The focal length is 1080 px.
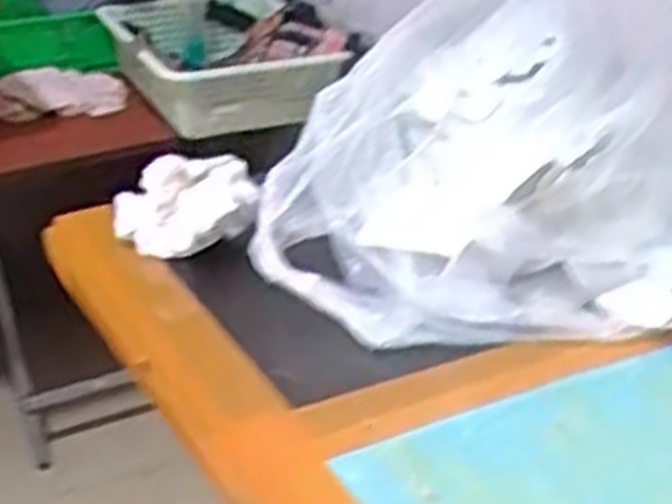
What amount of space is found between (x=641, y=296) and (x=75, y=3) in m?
1.866

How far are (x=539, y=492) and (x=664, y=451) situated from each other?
7.1 centimetres

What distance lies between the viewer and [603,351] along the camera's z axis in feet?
1.941

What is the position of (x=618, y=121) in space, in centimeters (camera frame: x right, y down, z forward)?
(17.8, -8.3, 68.7)

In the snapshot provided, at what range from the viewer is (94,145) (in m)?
1.775

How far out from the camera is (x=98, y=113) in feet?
6.026

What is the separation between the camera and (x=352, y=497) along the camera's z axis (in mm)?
476

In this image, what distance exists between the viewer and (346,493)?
47.9 centimetres

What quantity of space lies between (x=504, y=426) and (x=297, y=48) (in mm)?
1260

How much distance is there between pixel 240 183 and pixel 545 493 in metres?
0.314

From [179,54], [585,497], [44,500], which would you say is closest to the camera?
[585,497]

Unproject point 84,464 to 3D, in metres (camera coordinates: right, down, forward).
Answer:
(-0.416, 0.350, 1.771)

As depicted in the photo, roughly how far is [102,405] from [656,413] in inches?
58.32

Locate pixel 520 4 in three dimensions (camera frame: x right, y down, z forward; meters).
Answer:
(0.131, -0.175, 0.765)

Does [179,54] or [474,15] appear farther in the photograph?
[179,54]

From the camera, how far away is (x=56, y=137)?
1.758 m

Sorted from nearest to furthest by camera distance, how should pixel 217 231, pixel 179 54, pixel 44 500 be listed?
pixel 217 231
pixel 44 500
pixel 179 54

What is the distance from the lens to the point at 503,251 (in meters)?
0.627

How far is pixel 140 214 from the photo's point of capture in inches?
28.34

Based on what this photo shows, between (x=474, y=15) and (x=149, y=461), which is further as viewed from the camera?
(x=149, y=461)

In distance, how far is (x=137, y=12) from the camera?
2137 millimetres

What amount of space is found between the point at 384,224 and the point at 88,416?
4.440 ft

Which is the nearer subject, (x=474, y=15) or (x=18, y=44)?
(x=474, y=15)
